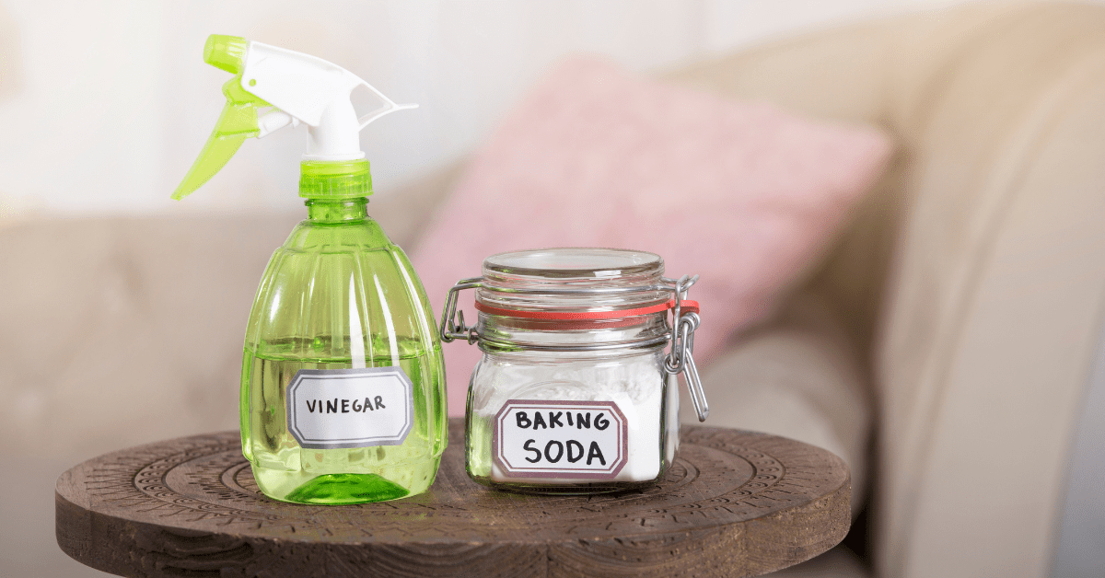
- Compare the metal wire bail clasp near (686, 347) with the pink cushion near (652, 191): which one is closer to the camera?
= metal wire bail clasp
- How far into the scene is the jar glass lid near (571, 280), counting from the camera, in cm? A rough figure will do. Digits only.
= 82
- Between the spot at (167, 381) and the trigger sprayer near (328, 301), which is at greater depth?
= spot at (167, 381)
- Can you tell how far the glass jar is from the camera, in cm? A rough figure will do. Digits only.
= 82
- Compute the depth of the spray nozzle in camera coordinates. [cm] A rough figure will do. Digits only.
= 82
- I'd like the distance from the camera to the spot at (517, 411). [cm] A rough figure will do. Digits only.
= 82
